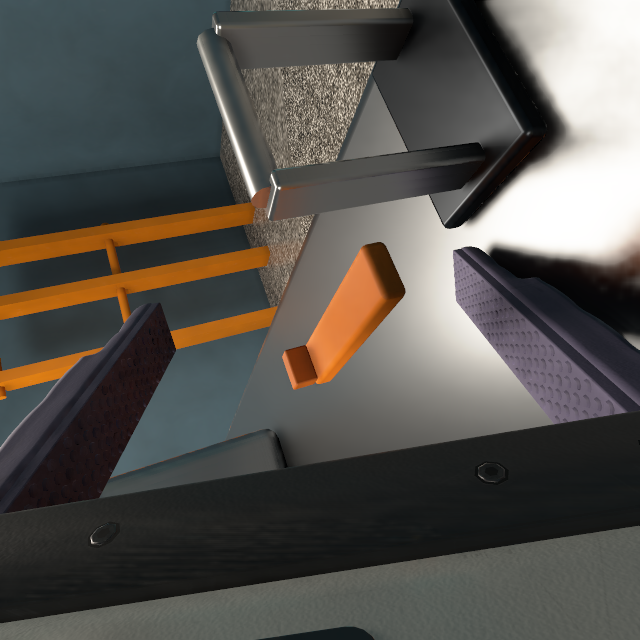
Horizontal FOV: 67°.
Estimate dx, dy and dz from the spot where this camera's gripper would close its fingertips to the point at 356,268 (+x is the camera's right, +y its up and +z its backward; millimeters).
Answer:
(15, 7, 68)

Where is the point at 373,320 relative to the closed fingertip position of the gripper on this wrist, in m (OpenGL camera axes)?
(0.020, -0.008, 0.065)

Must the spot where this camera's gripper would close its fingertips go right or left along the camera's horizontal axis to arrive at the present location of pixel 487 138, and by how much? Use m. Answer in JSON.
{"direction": "right", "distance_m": 0.064}

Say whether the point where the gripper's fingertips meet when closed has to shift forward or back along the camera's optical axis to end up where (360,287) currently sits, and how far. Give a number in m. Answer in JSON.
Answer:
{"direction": "back", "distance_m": 0.067}

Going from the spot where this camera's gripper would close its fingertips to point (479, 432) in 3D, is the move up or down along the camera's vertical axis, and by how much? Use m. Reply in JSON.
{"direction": "down", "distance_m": 0.063}

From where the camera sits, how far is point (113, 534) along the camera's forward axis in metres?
0.072

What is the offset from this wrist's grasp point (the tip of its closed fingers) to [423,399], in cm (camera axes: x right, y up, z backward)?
(6.4, -5.4, -6.9)

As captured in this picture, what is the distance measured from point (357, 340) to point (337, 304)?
0.045 ft

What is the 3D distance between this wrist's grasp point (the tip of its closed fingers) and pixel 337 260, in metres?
0.142

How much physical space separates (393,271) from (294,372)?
0.079m

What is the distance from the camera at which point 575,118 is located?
0.148m

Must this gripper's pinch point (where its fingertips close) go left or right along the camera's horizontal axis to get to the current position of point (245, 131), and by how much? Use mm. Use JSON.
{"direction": "left", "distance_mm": 20}

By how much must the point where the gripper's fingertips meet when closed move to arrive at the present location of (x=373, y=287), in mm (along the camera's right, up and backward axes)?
(19, 1, 75)

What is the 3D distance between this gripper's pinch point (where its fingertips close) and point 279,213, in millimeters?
56

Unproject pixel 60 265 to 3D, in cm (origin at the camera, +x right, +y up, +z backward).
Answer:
(-202.9, 42.6, -375.1)

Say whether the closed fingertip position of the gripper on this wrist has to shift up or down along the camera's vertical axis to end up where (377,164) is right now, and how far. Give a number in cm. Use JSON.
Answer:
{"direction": "up", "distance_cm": 4.4}

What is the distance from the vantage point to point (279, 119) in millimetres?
2807

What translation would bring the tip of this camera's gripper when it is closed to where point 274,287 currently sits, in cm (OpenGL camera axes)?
(-35.4, 24.8, -357.5)

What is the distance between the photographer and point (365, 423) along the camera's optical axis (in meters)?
0.369

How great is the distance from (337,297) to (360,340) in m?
0.016
